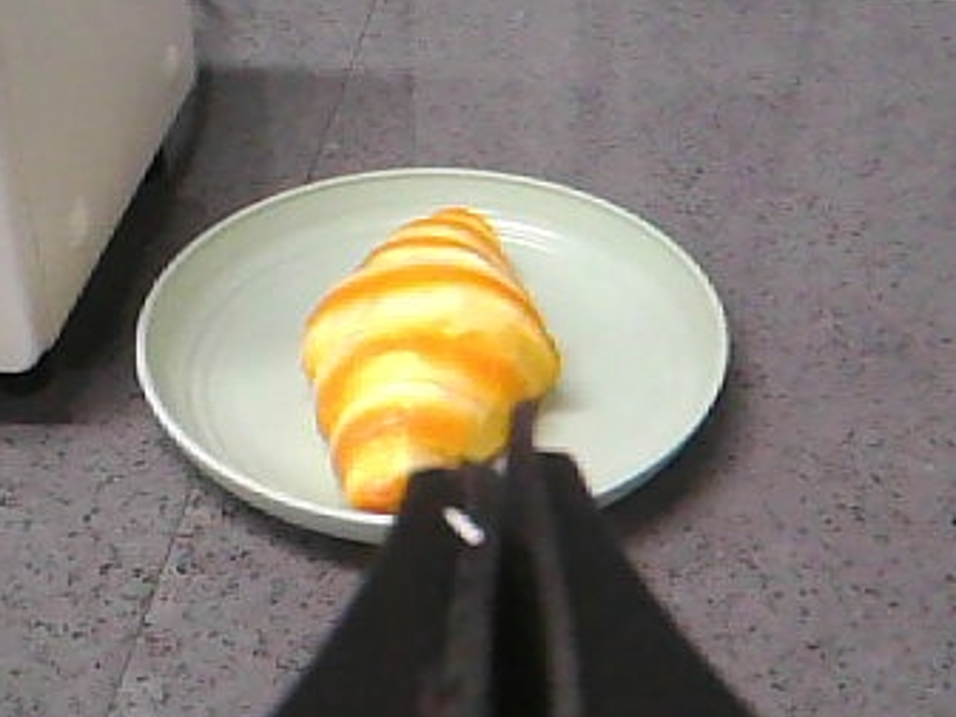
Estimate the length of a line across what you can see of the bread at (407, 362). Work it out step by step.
Real size: about 7.7 cm
Endpoints: (317, 413), (531, 294)
Apparent size = sqrt((531 - 317)^2 + (413 - 294)^2) = 245 px
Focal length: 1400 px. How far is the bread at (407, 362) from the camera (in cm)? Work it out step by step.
Distance from the camera = focal length * real size / apparent size = 1400 * 7.7 / 245 = 44.0 cm
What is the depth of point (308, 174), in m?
0.610
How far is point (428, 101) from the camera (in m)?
0.671
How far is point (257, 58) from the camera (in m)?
0.708
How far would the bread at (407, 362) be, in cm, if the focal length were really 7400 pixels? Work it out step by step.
Distance from the camera = focal length * real size / apparent size = 7400 * 7.7 / 245 = 232.6 cm
